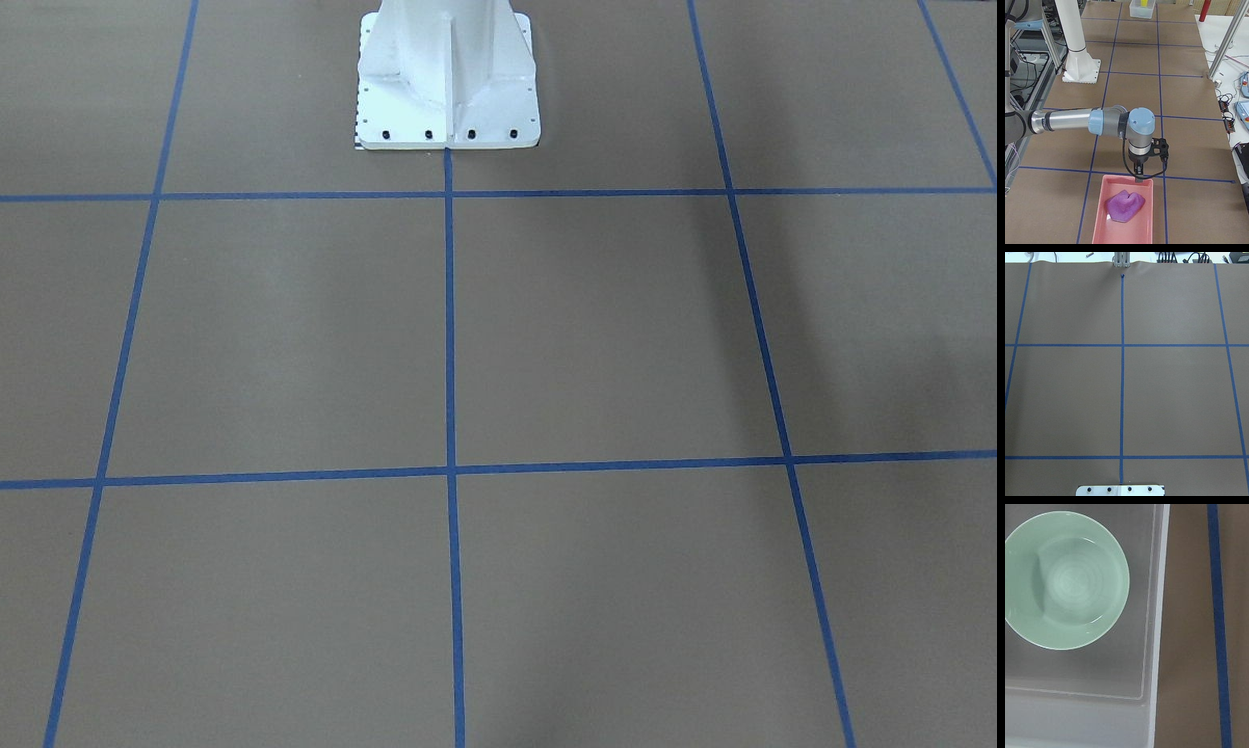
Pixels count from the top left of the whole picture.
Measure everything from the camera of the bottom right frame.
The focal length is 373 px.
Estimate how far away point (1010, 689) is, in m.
0.372
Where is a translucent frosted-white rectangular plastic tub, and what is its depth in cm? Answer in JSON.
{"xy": [1143, 603], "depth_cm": 36.5}
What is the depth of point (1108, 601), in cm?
36.5
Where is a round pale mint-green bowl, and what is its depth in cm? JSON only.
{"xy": [1063, 581], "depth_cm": 36.8}
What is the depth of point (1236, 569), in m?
0.359
